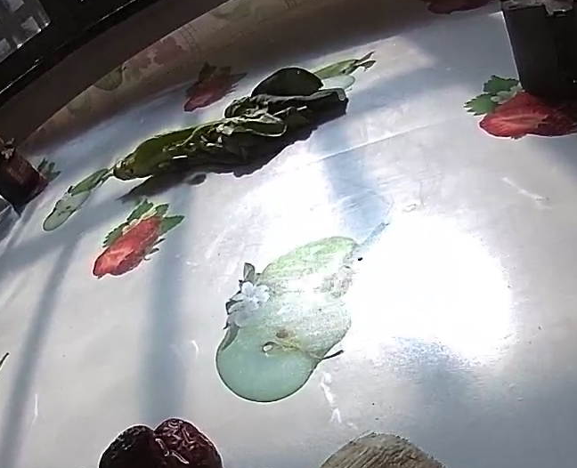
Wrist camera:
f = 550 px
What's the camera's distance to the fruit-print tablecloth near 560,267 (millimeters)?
183 millimeters
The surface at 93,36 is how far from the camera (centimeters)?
123 centimeters
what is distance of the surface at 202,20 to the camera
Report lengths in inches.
23 inches
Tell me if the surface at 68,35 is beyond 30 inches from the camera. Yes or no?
Yes
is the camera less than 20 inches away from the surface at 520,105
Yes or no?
Yes
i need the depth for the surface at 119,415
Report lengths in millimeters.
231 millimeters
